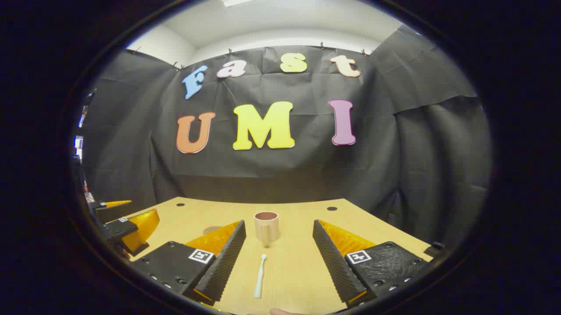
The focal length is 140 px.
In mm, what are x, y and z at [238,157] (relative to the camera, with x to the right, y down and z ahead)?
(-248, -28, 765)

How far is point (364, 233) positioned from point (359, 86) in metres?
0.951

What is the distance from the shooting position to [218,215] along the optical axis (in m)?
0.560

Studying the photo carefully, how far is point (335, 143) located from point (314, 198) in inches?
15.22

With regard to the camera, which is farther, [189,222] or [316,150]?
[316,150]

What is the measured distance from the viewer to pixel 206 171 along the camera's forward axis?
753 mm

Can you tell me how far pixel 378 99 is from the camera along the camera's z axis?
0.691 m

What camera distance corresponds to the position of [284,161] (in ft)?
2.483

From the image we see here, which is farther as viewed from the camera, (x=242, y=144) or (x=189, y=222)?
(x=242, y=144)

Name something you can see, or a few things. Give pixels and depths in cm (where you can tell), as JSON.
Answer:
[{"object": "toothbrush", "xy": [260, 276]}, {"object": "cup", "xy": [267, 225], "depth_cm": 35.2}]

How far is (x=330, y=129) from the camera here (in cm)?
73.1

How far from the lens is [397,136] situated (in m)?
0.683

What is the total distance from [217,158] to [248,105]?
0.408 meters

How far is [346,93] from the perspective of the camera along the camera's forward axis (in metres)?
0.725

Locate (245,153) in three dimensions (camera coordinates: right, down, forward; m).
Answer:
(-0.208, -0.050, 0.767)

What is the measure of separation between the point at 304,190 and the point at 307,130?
382 mm

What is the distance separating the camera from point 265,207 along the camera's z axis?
0.689 meters
